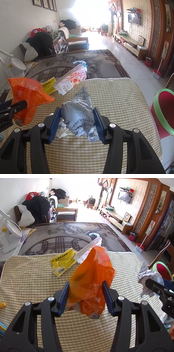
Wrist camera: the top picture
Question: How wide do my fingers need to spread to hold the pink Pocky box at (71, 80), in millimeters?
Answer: 71 millimeters

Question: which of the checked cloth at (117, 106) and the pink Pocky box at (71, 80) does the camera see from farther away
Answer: The pink Pocky box

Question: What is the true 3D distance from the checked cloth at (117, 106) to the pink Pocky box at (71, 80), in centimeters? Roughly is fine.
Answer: 22 centimeters

